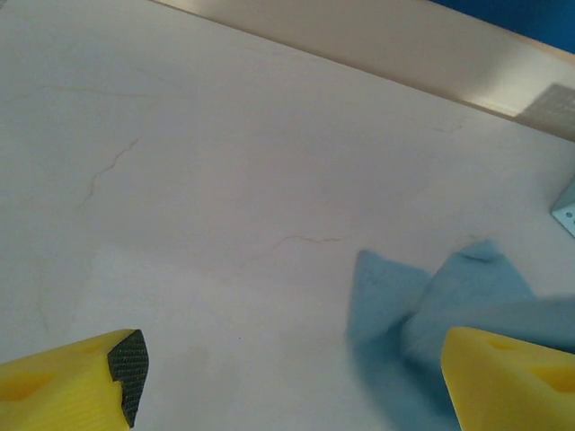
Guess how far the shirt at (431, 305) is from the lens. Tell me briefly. The scene depth at the shirt at (431, 305) is 42.2 cm.
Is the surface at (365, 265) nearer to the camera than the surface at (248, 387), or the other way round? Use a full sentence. Depth-wise, of the surface at (248, 387) and the surface at (365, 265), the nearer is the surface at (248, 387).
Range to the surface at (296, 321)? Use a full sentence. The distance between the lens and the surface at (296, 321) is 37.8 cm.
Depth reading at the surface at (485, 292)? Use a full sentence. The surface at (485, 292) lies at roughly 44.7 cm from the camera.
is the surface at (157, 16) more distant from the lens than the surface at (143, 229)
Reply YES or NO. YES
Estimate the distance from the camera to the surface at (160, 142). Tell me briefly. The surface at (160, 142) sits 41.5 cm from the camera.
